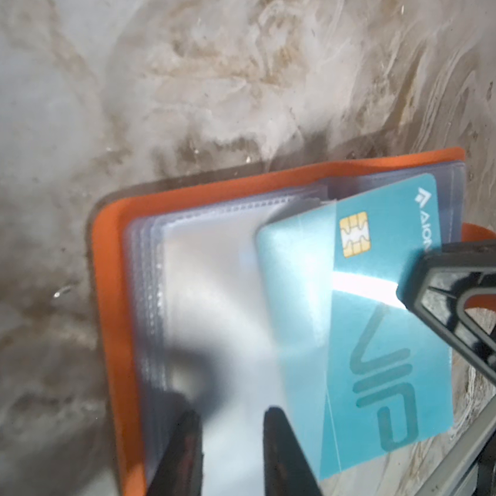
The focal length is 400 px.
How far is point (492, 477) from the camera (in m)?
0.289
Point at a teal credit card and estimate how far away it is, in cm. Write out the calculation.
Location: (362, 359)
Endpoints: (343, 200), (388, 452)
Apparent size = √((388 - 343)² + (452 - 200)²) = 256 px
Real size ≈ 8.3 cm
Depth = focal length × real size / apparent size = 400 × 8.3 / 256 = 13.0 cm
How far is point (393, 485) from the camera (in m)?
0.203
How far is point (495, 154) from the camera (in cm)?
23.0
